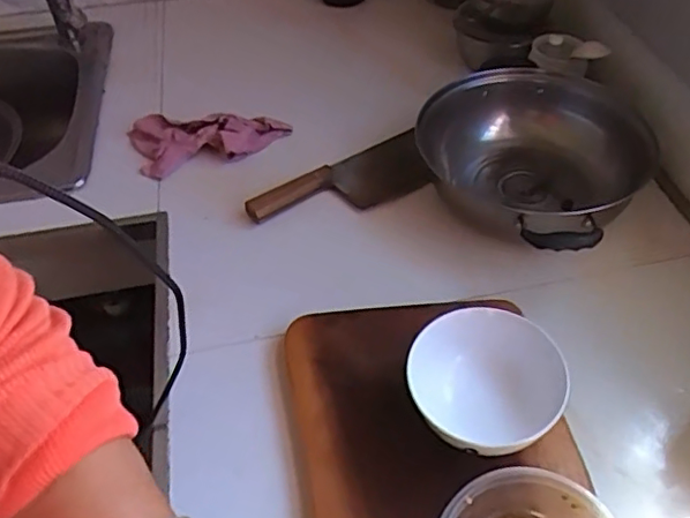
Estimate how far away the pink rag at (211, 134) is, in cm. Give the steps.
Edges: (140, 170), (292, 128)
Actual size ~ 20.8 cm
Apparent size = sqrt((292 - 140)**2 + (170 - 128)**2) = 158 px
Focal length ~ 650 px
Distance from the camera = focal length * actual size / apparent size = 650 * 20.8 / 158 = 85.6 cm
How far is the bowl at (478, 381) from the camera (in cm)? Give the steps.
Edges: (405, 381), (569, 381)
Actual size ~ 13.7 cm
Apparent size = 569 - 405 = 164 px
Distance from the camera = focal length * actual size / apparent size = 650 * 13.7 / 164 = 54.3 cm
